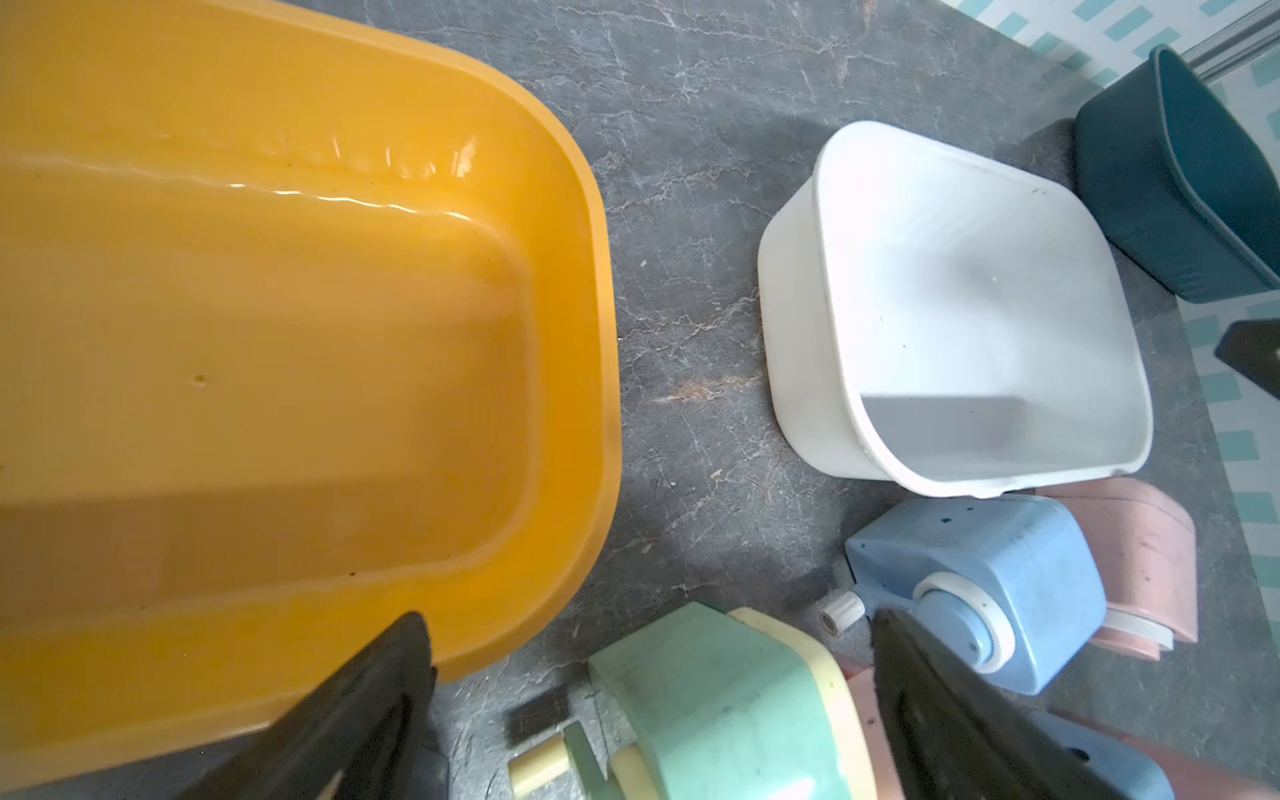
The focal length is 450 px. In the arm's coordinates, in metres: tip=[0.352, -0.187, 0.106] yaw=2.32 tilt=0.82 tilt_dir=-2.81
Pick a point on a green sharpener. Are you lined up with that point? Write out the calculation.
Green sharpener: at (721, 699)
Going straight down, the gripper lands at: (553, 583)
Offset right in the image: about 0.032 m
Offset up in the image: about -0.020 m
Image right, in the arm's axes = (cos(yaw), sin(yaw)) = (cos(2.32), sin(2.32)) = (-0.681, 0.732)
Image up, in the arm's axes = (-sin(yaw), cos(yaw)) = (-0.732, -0.681)
Move = offset right * image right + offset up * image up = 0.032 * (-0.681, 0.732) + (-0.020) * (-0.732, -0.681) = (-0.007, 0.037) m
Goal = tip + move = (0.352, -0.187) + (-0.007, 0.037) = (0.345, -0.150) m
Length of the move = sqrt((-0.007)^2 + 0.037^2) = 0.038 m
Lined up (within 0.02 m)? 0.038 >= 0.02, so no
